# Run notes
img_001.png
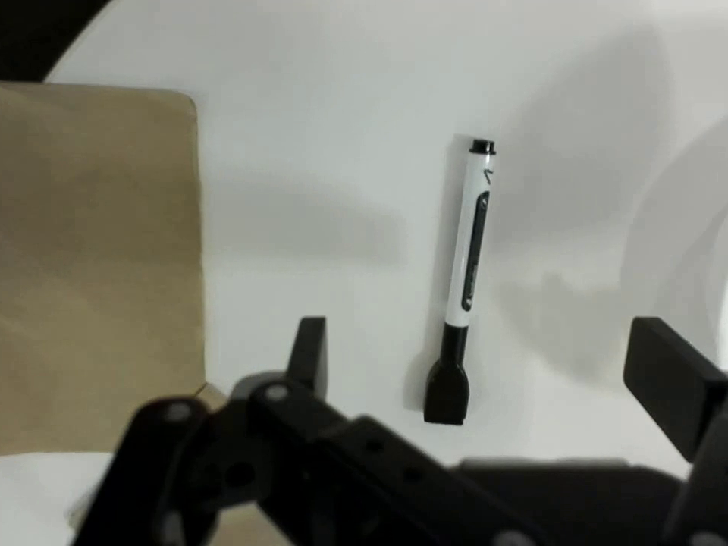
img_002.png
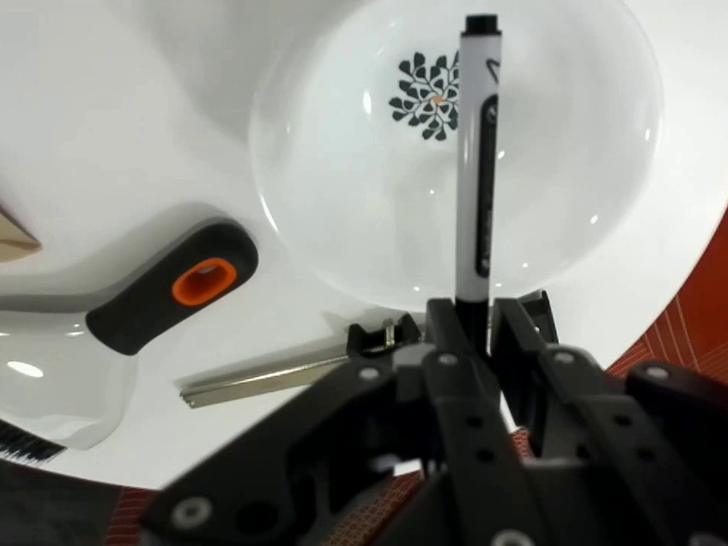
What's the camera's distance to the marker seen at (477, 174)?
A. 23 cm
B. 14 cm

B.

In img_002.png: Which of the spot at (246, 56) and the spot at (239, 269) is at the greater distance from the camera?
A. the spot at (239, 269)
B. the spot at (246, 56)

A.

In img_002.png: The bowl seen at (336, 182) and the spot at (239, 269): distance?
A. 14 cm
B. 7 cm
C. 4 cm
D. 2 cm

B.

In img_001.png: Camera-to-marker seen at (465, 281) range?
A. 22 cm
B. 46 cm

A.

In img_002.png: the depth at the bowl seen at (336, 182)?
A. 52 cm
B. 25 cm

B.

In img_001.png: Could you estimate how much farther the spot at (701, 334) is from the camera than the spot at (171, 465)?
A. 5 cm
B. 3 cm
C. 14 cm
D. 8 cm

C.

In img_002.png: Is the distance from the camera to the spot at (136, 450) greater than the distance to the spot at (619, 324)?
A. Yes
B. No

A.

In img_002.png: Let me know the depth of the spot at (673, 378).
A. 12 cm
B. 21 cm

A.

